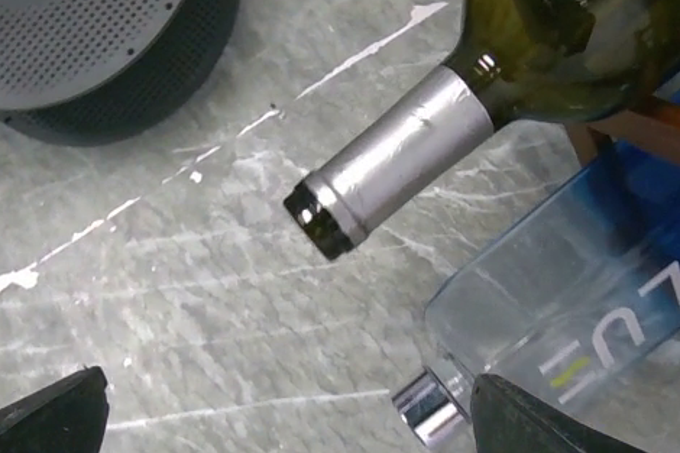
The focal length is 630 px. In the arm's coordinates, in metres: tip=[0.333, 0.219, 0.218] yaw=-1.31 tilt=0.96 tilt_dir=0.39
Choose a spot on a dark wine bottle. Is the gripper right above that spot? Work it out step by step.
Dark wine bottle: pixel (580, 29)
Spot straight below the gripper: (365, 367)
Error right in the picture ≈ 0.079 m
Error up in the picture ≈ 0.102 m
Picture right, in the arm's axes = (cos(yaw), sin(yaw)) = (cos(-1.31), sin(-1.31)) = (0.258, -0.966)
Picture up, in the arm's axes = (-sin(yaw), cos(yaw)) = (0.966, 0.258)
Move = error right × picture right + error up × picture up = 0.079 × (0.258, -0.966) + 0.102 × (0.966, 0.258) = (0.119, -0.050) m
New position = tip + move = (0.333, 0.219) + (0.119, -0.050) = (0.452, 0.169) m
Distance to move = √(0.119² + (-0.050)²) = 0.129 m
Lined up (within 0.02 m)? 0.129 ≥ 0.02, so no
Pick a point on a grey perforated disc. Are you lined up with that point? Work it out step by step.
Grey perforated disc: pixel (15, 41)
Spot straight below the gripper: (365, 367)
Error right in the picture ≈ -0.178 m
Error up in the picture ≈ 0.172 m
Picture right, in the arm's axes = (cos(yaw), sin(yaw)) = (cos(-1.31), sin(-1.31)) = (0.258, -0.966)
Picture up, in the arm's axes = (-sin(yaw), cos(yaw)) = (0.966, 0.258)
Move = error right × picture right + error up × picture up = -0.178 × (0.258, -0.966) + 0.172 × (0.966, 0.258) = (0.120, 0.216) m
New position = tip + move = (0.333, 0.219) + (0.120, 0.216) = (0.453, 0.435) m
Distance to move = √(0.120² + 0.216²) = 0.247 m
Lined up (within 0.02 m)? 0.247 ≥ 0.02, so no
